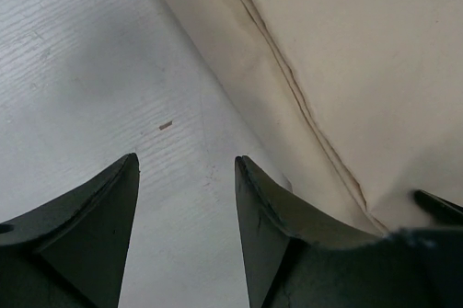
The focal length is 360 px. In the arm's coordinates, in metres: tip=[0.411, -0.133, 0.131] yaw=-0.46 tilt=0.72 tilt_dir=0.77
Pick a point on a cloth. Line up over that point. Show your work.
Cloth: pixel (380, 56)
Spot straight below the gripper: (149, 111)
Offset right in the image ≈ 0.146 m
Offset up in the image ≈ 0.040 m
Image right, in the arm's axes = (cos(yaw), sin(yaw)) = (cos(-0.46), sin(-0.46)) = (0.896, -0.444)
Image up, in the arm's axes = (-sin(yaw), cos(yaw)) = (0.444, 0.896)
Move = offset right · image right + offset up · image up = 0.146 · (0.896, -0.444) + 0.040 · (0.444, 0.896) = (0.149, -0.029) m
Target = tip + move = (0.411, -0.133) + (0.149, -0.029) = (0.560, -0.162) m
Length of the move = √(0.149² + (-0.029)²) = 0.152 m
Lined up before the move (within 0.02 m)? 0.152 ≥ 0.02, so no
